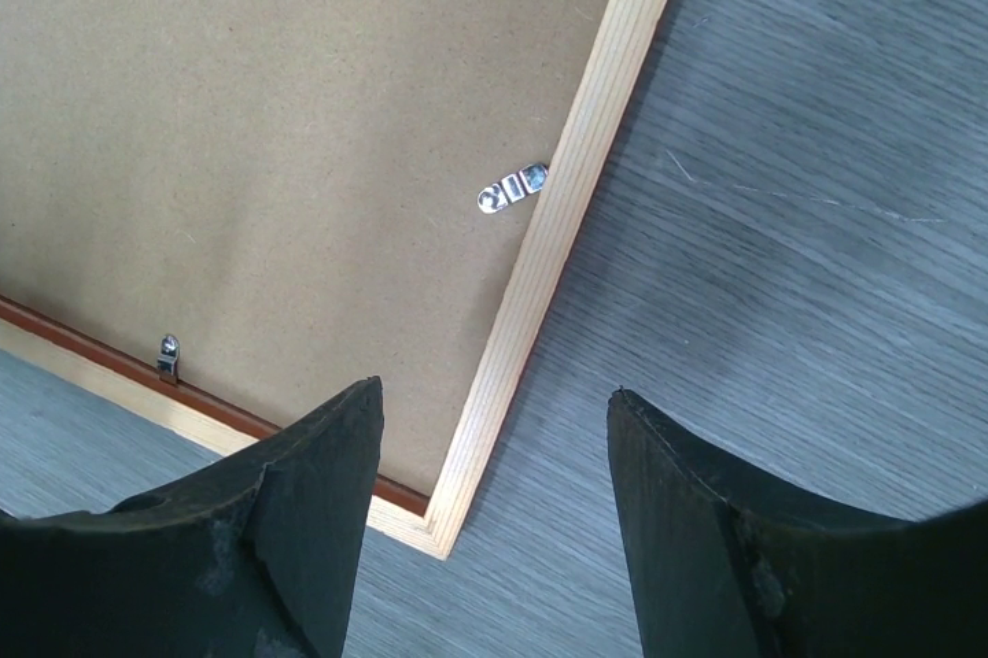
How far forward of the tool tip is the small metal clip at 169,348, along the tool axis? Approximately 6.0 cm.
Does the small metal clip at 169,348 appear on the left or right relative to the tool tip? I'd say left.
